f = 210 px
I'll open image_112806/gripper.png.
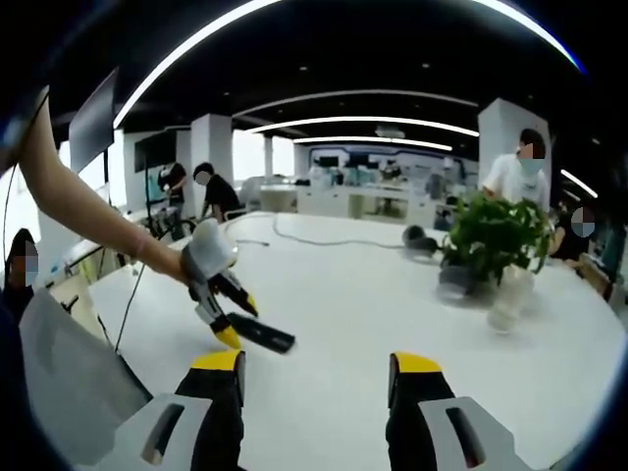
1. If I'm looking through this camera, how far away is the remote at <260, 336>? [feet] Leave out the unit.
1.1
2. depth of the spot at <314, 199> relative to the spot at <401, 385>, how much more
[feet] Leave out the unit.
9.2
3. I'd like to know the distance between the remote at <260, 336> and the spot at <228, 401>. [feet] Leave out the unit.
0.9
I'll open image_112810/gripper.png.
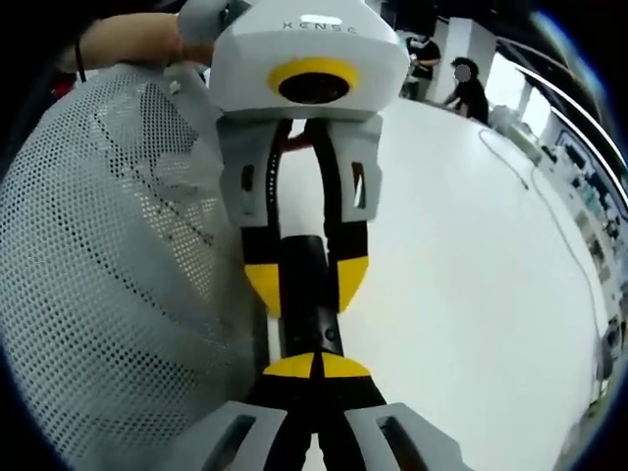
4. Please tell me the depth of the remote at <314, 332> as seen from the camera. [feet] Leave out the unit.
0.4
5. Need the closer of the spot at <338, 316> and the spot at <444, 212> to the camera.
spot at <338, 316>
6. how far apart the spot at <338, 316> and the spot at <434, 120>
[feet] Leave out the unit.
2.1
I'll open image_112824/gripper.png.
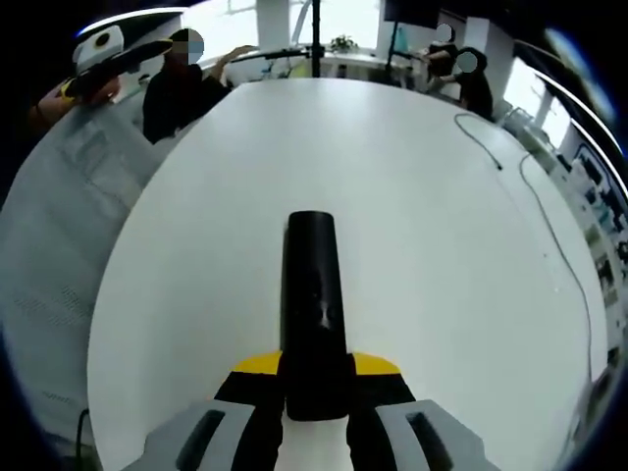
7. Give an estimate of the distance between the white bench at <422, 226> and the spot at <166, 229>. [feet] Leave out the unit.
0.9
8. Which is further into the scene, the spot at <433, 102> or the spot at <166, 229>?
spot at <433, 102>
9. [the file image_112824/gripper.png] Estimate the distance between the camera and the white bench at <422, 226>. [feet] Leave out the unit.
0.6
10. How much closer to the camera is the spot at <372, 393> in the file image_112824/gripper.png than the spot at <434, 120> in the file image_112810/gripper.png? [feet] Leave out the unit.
1.2
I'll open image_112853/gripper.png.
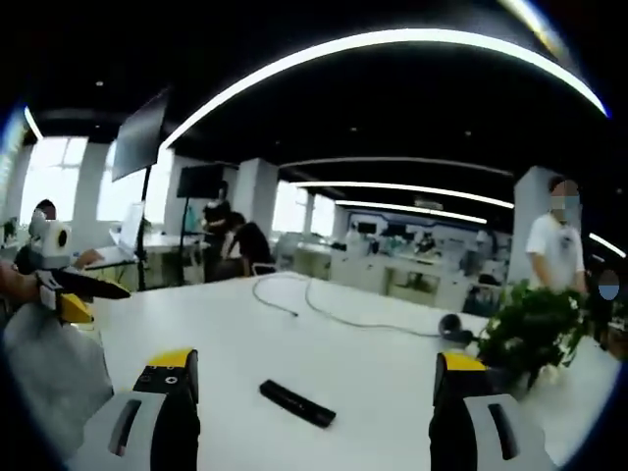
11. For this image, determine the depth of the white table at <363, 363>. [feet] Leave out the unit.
1.5
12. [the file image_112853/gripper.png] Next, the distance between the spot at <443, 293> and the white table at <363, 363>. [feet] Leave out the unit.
7.7
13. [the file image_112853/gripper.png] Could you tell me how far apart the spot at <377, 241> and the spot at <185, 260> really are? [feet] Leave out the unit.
15.4
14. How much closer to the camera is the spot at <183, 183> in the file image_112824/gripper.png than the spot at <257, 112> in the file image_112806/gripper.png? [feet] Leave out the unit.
11.3
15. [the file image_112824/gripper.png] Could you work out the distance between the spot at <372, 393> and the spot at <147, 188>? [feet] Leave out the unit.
1.1
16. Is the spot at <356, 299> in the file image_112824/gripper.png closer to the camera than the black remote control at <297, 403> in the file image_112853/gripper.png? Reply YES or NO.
YES
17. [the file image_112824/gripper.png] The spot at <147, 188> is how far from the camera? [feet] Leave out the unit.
0.7
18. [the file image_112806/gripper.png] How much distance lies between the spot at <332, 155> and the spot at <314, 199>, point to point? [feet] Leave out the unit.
10.1
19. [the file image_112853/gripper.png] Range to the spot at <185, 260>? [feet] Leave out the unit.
6.6
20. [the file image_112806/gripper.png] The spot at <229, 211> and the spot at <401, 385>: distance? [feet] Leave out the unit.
7.8
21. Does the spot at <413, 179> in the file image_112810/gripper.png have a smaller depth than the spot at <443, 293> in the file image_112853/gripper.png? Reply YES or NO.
YES
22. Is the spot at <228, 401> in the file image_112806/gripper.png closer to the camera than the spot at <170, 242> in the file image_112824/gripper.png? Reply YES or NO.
YES
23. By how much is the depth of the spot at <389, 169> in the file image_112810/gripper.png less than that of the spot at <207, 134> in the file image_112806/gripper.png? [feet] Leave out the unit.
9.4
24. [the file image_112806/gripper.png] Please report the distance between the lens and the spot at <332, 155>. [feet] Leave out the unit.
17.1
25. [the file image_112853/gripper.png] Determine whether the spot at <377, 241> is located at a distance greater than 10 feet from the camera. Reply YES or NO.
YES
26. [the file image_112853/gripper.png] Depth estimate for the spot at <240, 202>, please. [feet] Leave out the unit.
13.3
